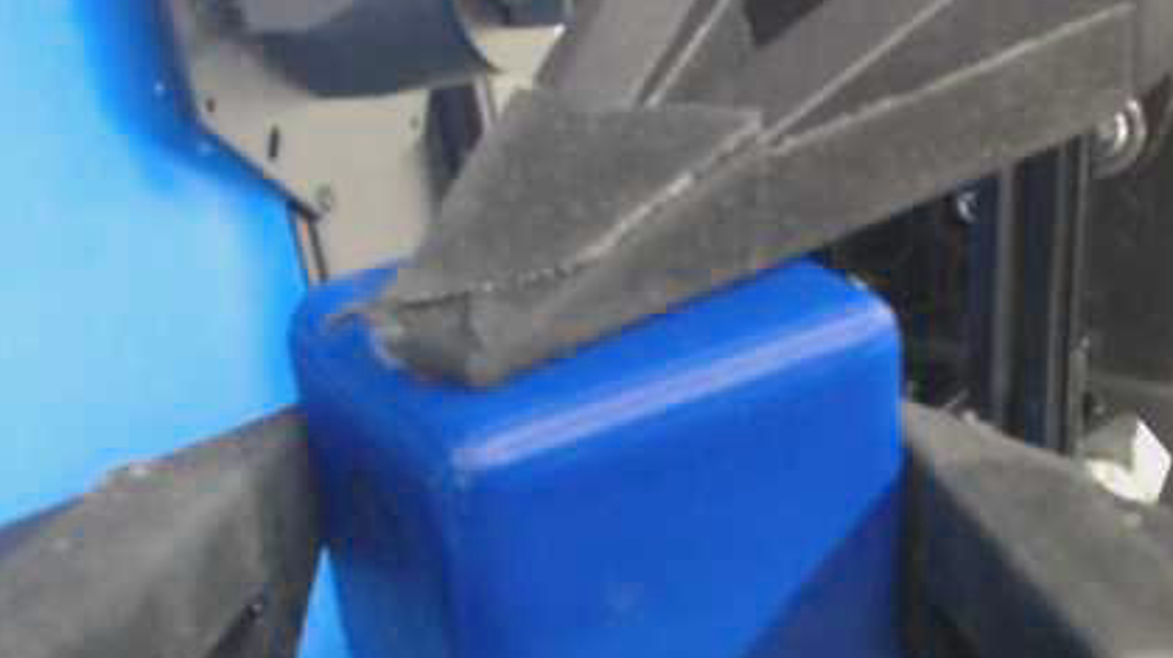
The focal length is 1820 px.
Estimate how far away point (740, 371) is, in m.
0.13
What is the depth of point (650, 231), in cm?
13.6
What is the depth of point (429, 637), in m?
0.14
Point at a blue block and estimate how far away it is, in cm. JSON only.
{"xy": [617, 561], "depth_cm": 13.1}
